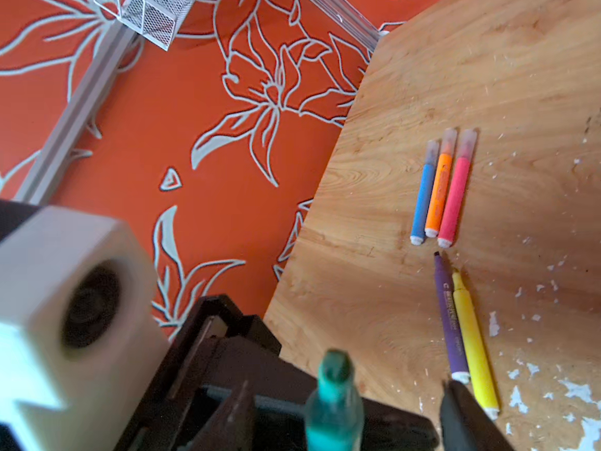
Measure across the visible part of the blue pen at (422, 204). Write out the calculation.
Actual size ≈ 13.8 cm
Edge pixels: (416, 245), (433, 139)
Apparent size = sqrt((433 - 416)^2 + (245 - 139)^2) = 107 px
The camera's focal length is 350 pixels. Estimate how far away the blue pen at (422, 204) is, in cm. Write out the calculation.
Distance from the camera = focal length * actual size / apparent size = 350 * 13.8 / 107 = 45.1 cm
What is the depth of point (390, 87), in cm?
65.7
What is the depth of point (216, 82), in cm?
68.2
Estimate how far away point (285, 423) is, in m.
0.117
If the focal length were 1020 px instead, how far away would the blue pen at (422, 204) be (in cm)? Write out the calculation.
Distance from the camera = focal length * actual size / apparent size = 1020 * 13.8 / 107 = 131.6 cm
